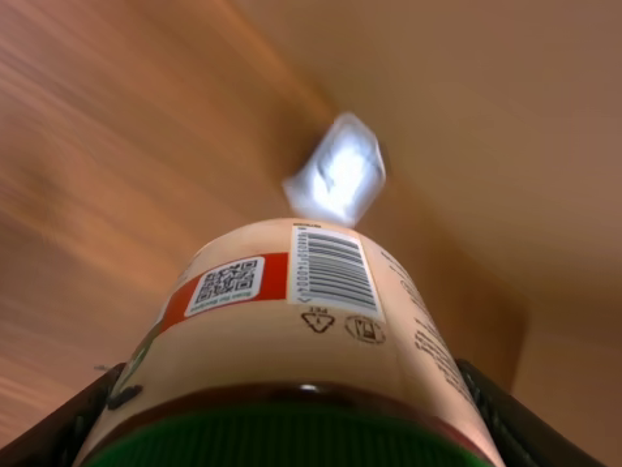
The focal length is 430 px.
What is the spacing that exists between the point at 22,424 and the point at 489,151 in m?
0.662

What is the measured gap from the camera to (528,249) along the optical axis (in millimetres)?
807

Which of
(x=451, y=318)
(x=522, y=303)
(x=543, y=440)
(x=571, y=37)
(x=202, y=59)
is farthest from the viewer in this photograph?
(x=522, y=303)

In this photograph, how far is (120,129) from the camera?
0.478 m

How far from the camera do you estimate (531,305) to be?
1.020 m

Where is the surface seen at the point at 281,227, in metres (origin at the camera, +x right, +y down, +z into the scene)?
(-0.007, -0.001, 0.096)

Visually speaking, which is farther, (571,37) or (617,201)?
(617,201)

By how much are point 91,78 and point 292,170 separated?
0.944 feet

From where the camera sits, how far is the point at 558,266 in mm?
815

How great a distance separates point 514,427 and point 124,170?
49.3cm

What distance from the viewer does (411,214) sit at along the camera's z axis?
806 mm

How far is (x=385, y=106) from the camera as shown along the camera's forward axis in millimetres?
624

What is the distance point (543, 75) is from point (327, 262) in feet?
1.636

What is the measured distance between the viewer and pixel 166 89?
51.2 cm

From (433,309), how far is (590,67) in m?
0.517

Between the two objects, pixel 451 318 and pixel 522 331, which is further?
pixel 522 331

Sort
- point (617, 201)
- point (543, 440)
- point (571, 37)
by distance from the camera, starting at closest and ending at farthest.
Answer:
1. point (543, 440)
2. point (571, 37)
3. point (617, 201)

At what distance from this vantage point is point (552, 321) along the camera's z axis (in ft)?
3.422

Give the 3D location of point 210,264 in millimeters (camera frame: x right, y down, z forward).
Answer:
(-21, 6, 88)

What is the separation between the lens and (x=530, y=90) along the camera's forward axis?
49.7cm

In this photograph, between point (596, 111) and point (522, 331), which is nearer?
point (596, 111)

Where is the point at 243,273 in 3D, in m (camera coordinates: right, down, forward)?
(-0.013, 0.008, 0.080)

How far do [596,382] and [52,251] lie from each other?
1.110 m
